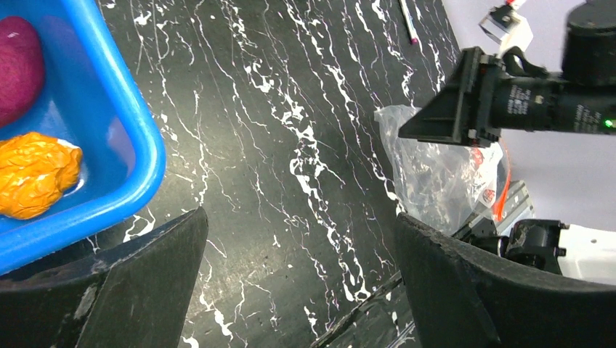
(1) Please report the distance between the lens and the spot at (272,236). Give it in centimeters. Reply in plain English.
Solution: In camera coordinates, the spot at (272,236) has a depth of 36.9 centimeters.
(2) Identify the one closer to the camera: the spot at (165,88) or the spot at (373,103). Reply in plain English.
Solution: When the spot at (165,88) and the spot at (373,103) are compared by distance to the camera, the closer is the spot at (165,88).
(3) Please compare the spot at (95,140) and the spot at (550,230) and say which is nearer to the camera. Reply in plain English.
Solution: For the spot at (95,140) versus the spot at (550,230), closer to the camera is the spot at (95,140).
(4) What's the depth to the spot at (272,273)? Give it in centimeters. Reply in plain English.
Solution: In this image, the depth of the spot at (272,273) is roughly 36.1 centimeters.
